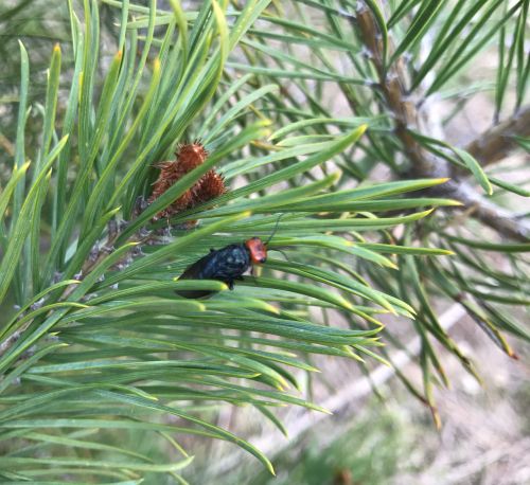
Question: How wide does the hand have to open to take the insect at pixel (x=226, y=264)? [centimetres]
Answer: about 0.5 centimeters

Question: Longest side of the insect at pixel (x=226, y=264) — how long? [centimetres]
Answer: about 1.6 centimeters

